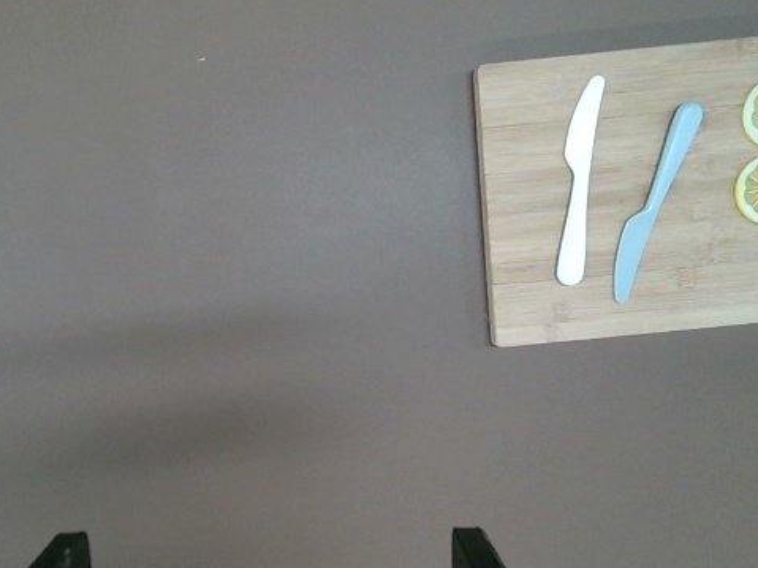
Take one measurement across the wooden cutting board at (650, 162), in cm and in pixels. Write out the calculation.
Real span ≈ 23.7 cm
Endpoints: (640, 49), (666, 330)
Span in pixels = √((666 - 640)² + (330 - 49)²) = 282 px
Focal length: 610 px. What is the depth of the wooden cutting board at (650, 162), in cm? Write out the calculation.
Distance from the camera = focal length × real span / span in pixels = 610 × 23.7 / 282 = 51.3 cm
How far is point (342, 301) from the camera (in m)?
0.54
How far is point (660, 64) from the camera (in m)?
0.50
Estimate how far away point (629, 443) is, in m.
0.56
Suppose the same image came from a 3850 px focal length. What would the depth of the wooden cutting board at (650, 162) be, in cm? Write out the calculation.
Distance from the camera = focal length × real span / span in pixels = 3850 × 23.7 / 282 = 323.6 cm
